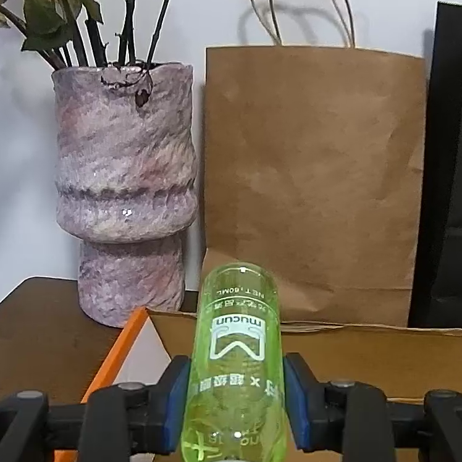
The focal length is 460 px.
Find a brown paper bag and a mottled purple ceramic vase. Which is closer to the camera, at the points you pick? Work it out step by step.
Brown paper bag: pixel (314, 135), depth ≈ 39.4 cm
Mottled purple ceramic vase: pixel (125, 180), depth ≈ 35.8 cm
Depths: 35.8 < 39.4
Closer: mottled purple ceramic vase
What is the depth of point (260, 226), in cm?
42.9
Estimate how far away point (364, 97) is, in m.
0.377
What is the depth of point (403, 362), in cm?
32.7
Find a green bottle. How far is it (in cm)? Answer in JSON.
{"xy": [235, 428], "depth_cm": 11.9}
